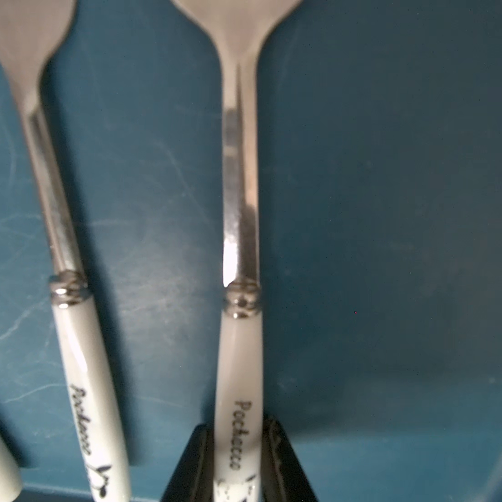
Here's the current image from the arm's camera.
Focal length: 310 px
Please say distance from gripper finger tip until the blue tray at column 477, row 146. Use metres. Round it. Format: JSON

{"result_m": 0.09}

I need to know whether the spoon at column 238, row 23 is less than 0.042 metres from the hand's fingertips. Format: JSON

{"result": false}

